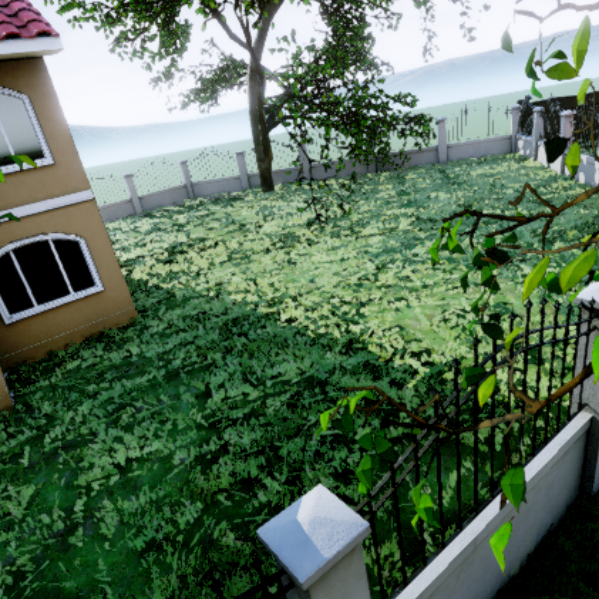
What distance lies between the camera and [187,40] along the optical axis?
21750 mm

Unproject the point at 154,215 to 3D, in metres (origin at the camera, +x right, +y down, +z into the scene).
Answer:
(-8.42, -4.80, 26.91)

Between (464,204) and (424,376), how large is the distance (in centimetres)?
1048

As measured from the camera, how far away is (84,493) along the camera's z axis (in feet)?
21.0

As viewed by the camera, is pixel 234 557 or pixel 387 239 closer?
pixel 234 557

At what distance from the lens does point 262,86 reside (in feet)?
64.5

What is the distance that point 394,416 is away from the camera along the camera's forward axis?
278 inches

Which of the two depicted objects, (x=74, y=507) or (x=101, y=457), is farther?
(x=101, y=457)

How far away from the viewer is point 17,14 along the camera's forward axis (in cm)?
951

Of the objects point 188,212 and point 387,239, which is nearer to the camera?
point 387,239

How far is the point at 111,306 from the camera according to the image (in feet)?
38.0

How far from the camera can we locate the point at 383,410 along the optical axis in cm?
722

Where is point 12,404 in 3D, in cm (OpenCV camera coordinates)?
(-555, 206, 876)

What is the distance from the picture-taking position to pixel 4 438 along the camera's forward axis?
779 centimetres

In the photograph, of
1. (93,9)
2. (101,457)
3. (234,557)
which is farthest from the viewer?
(93,9)

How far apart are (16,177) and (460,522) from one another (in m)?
10.6

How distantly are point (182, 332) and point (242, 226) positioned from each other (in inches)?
387

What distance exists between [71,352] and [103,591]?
7280mm

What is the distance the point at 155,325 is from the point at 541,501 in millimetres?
9238

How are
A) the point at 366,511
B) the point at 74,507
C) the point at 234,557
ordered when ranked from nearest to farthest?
the point at 234,557, the point at 366,511, the point at 74,507

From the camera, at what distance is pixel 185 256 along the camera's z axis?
1683 cm

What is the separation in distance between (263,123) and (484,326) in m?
22.7

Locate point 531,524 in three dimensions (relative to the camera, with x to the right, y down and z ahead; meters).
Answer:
(2.33, 2.26, 4.42)
